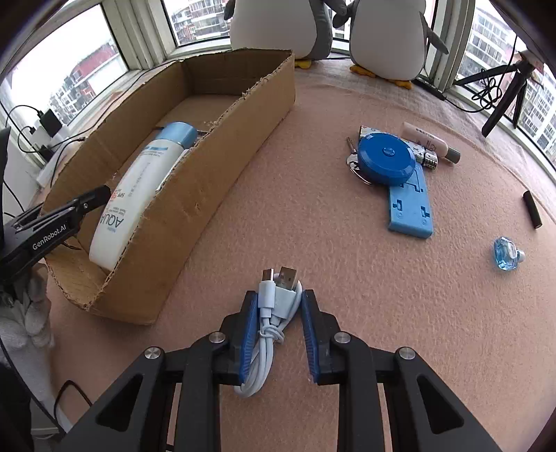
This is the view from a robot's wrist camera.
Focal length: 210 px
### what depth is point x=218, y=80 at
8.0 inches.

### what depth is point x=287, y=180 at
6.4 inches.

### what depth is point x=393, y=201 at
5.6 inches.

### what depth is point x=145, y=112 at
7.4 inches.

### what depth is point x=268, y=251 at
5.6 inches.

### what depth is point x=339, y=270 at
5.2 inches.

